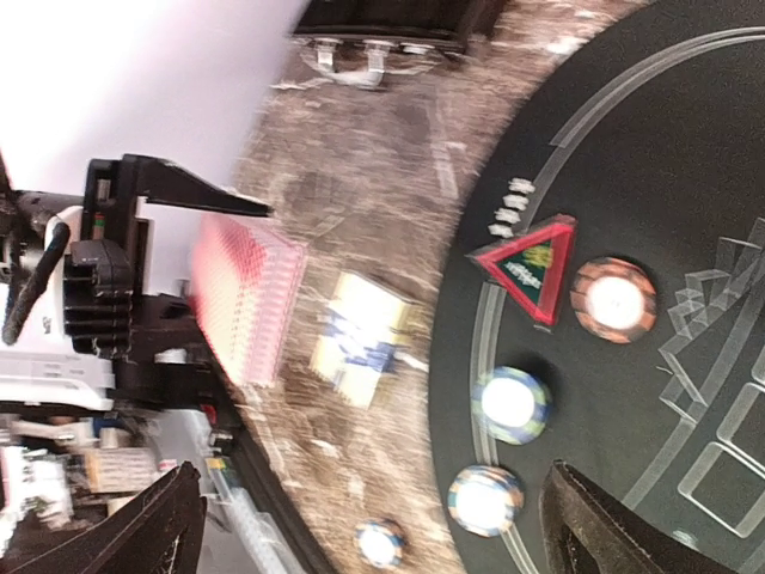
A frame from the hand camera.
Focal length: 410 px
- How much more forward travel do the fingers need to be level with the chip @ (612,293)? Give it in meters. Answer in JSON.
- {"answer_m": 0.111}
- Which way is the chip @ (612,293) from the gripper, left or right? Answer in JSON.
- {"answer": "right"}
